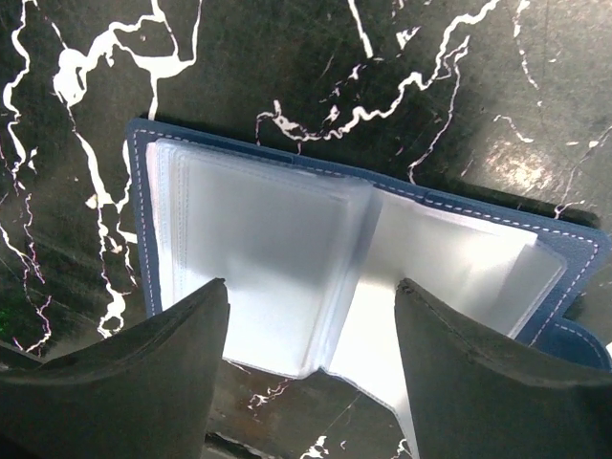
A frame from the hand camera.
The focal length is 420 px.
Operator: What depth does the camera see the spot at 87,248 at?
Robot: 18.4 cm
Operator: ok so the spot at 450,137 and the spot at 227,316, which one is further away from the camera in this shot
Robot: the spot at 227,316
Operator: Estimate, in the real 3D scene, the distance from the spot at 227,316 to the spot at 432,140.
Robot: 9.0 cm
Operator: What's the distance from my viewpoint to the spot at 591,66?
Robot: 10.4 cm
Operator: need distance the spot at 591,66 to the spot at 111,52
Robot: 13.8 cm
Operator: Could you work out the distance between the spot at 87,248 and the spot at 592,92?
Robot: 19.4 cm
